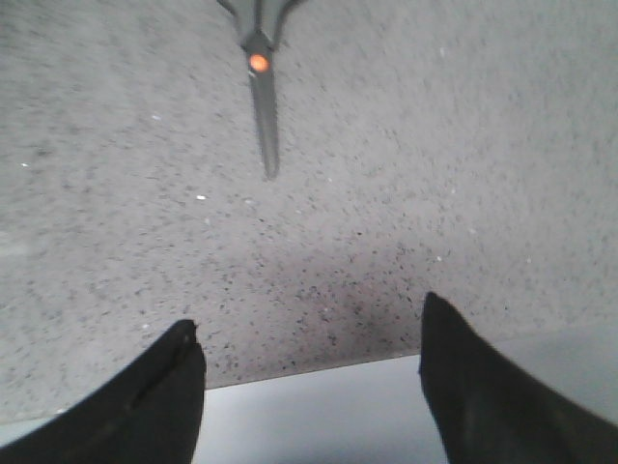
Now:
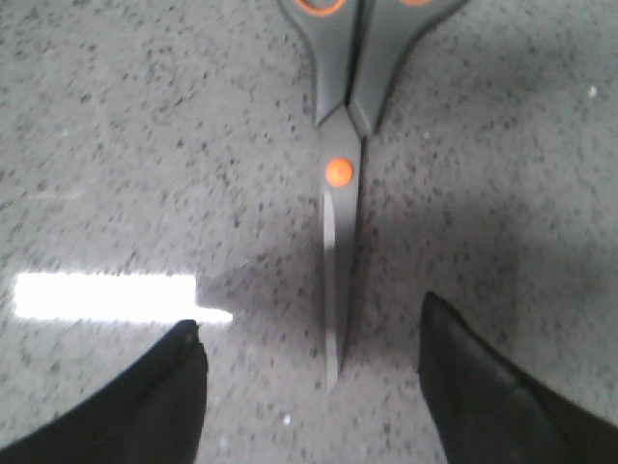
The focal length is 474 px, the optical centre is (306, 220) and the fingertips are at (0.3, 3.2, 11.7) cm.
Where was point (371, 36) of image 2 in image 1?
out of view
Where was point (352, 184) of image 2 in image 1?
[268, 71]
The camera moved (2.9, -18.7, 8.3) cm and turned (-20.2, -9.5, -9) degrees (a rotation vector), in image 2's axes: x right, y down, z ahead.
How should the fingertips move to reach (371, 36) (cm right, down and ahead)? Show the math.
In image 1: out of view, so can't triangulate
Depth ≈ 17.2 cm
Right of the camera = (x − centre x) × depth ÷ focal length = (371 − 306) × 17.2 ÷ 474 = 2.4 cm
Down from the camera = (y − centre y) × depth ÷ focal length = (36 − 220) × 17.2 ÷ 474 = -6.7 cm
Offset = (right, down, depth) − fingertips = (2.4, -6.7, 17.2) − (0.3, 3.2, 11.7) = (2.1, -9.9, 5.5) cm
Between the fingers? no
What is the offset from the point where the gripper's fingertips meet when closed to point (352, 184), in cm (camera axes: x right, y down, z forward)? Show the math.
In image 1: (268, 71)
Lens distortion: small
Without the rotation = (268, 71) rotated by (20.2, 9.5, 9) degrees = (392, -145)
Parallax in y = -145 − 184 = -329 px
Pixels from centre = -145 − 220 = -365 px
Depth = (focal length × move down − pixels from centre × move ahead) ÷ parallax = (474 × (-18.7) − (-365) × 8.3) ÷ (-329) = (-8863.8 − (-3029.5)) ÷ (-329) = -5834.3 ÷ (-329) = 17.7 cm
Right of the camera = (x − centre x) × depth ÷ focal length = (352 − 306) × 17.7 ÷ 474 = 1.7 cm
Down from the camera = (y − centre y) × depth ÷ focal length = (184 − 220) × 17.7 ÷ 474 = -1.3 cm
Offset = (right, down, depth) − fingertips = (1.7, -1.3, 17.7) − (0.3, 3.2, 11.7) = (1.4, -4.5, 6.0) cm
Between the fingers? no
